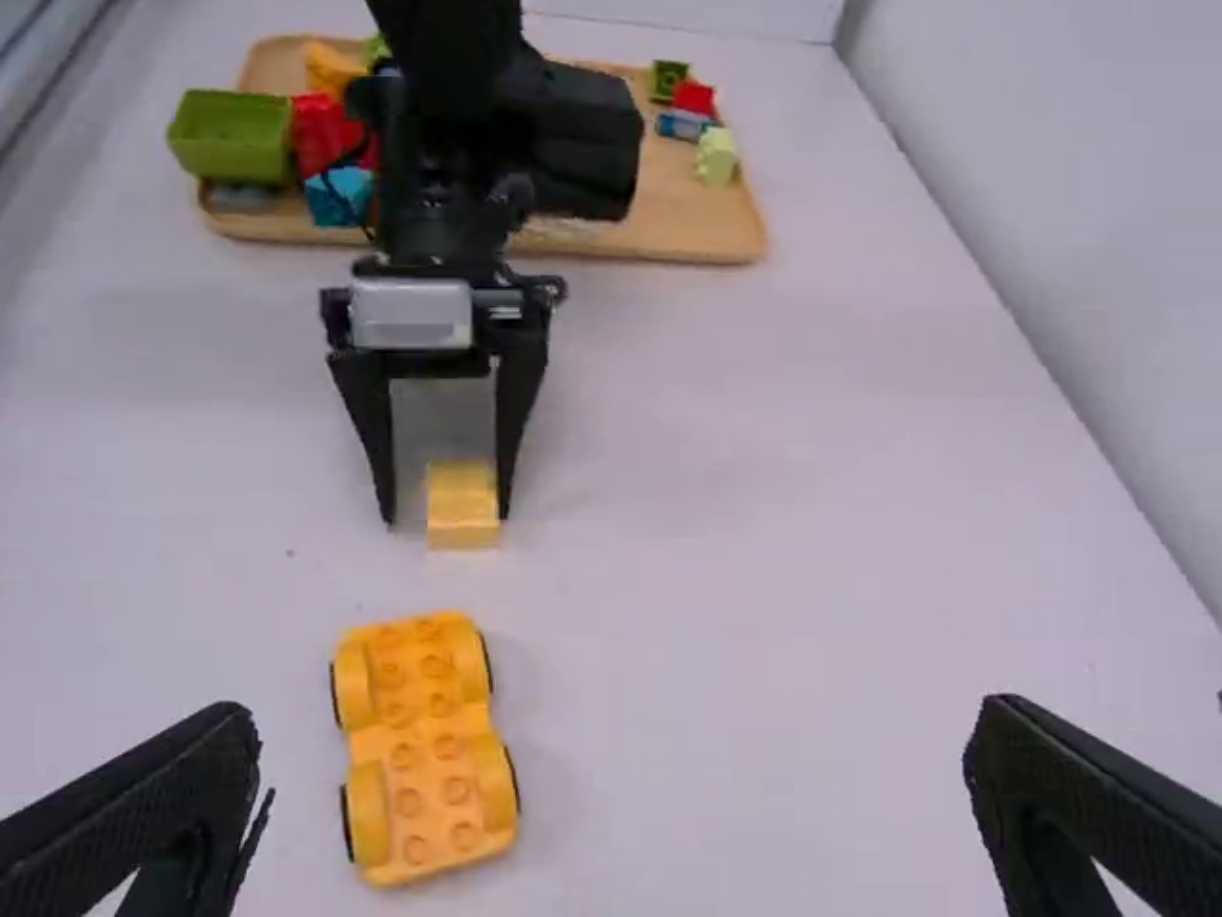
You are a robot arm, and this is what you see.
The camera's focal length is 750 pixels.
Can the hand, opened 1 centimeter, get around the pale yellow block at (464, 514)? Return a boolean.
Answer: false
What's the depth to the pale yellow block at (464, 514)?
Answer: 34.3 centimeters
